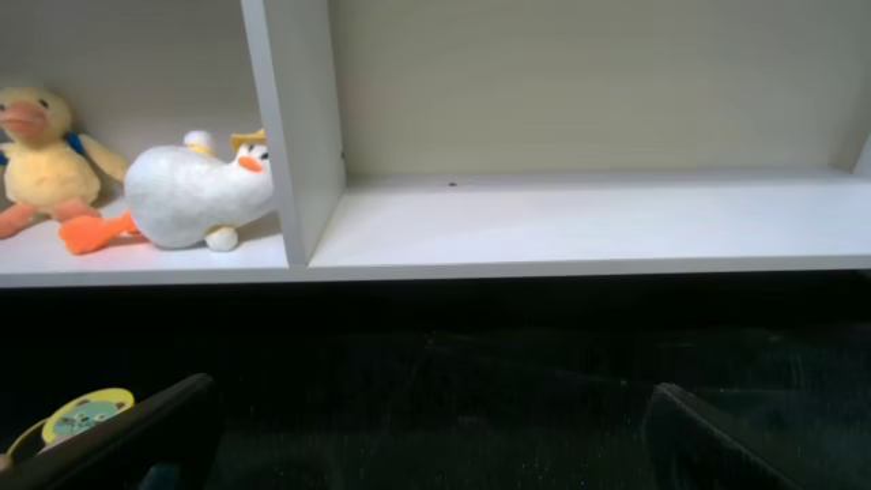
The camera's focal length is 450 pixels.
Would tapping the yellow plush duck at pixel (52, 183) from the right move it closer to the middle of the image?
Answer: No
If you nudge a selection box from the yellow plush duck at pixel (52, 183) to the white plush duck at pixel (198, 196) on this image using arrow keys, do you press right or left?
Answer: Right
